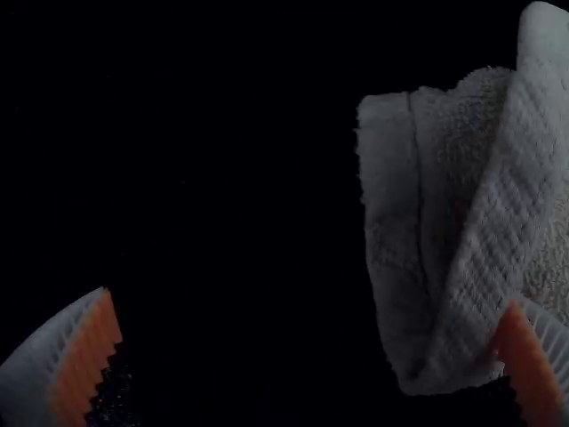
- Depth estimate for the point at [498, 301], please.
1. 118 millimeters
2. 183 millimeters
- 1.
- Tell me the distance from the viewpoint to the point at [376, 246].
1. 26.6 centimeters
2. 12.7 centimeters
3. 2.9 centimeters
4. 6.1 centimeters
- 2.
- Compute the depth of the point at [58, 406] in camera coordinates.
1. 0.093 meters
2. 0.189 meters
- 1.
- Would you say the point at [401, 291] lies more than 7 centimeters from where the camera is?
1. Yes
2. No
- 1.
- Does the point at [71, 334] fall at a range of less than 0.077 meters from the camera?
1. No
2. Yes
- 1.
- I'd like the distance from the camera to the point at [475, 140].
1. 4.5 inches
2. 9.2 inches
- 1.
